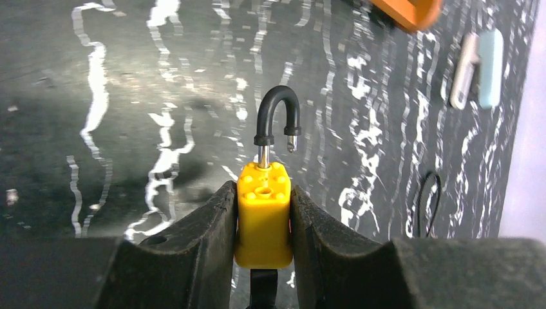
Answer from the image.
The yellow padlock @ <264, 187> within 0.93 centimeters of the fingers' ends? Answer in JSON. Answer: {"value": false}
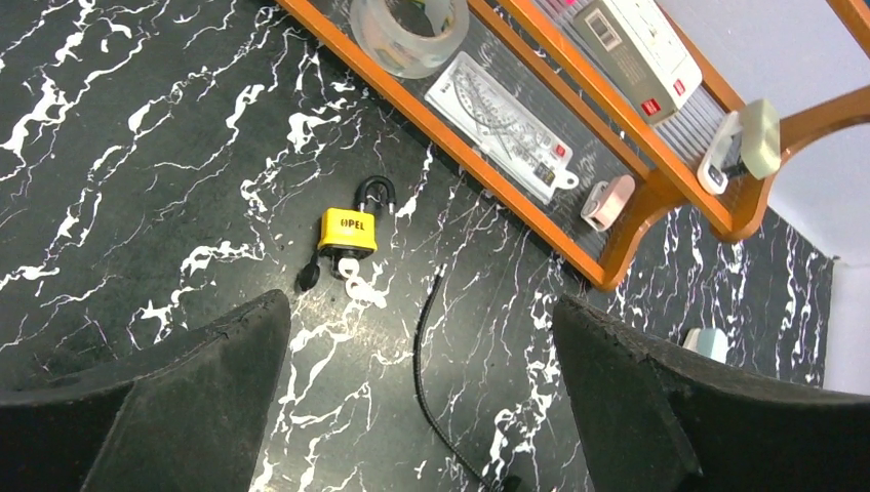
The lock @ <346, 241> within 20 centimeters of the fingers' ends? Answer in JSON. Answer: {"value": false}
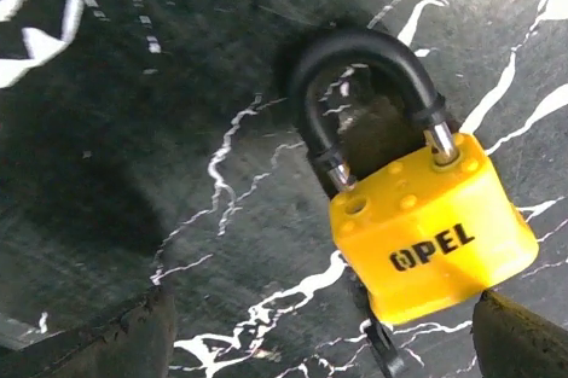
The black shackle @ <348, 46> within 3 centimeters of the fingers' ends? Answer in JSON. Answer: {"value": false}
